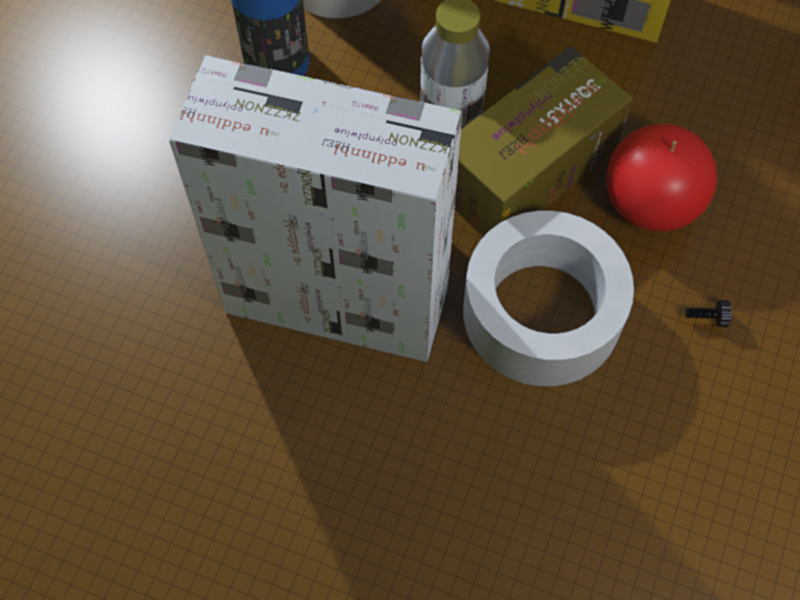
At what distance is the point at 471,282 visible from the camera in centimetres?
76.5

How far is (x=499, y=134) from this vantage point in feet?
2.60

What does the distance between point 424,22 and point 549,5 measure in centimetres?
10.2

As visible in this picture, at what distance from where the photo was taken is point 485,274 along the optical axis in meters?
0.77

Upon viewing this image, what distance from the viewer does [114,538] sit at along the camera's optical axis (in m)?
0.74

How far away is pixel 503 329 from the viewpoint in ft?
2.46

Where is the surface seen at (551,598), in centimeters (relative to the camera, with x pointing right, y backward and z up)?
(9.7, -72.1, -19.1)

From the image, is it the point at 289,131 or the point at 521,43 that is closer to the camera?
the point at 289,131

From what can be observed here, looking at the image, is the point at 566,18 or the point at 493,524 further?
the point at 566,18

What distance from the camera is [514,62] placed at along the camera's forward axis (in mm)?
904

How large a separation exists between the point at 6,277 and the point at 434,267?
34.1 cm

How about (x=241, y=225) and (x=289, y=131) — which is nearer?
(x=289, y=131)

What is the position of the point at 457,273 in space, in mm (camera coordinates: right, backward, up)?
(42, -822, 19)

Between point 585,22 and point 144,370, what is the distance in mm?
449

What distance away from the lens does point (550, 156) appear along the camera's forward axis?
786 mm

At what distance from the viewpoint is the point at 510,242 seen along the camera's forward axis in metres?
0.78

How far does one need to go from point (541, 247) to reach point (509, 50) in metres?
0.20
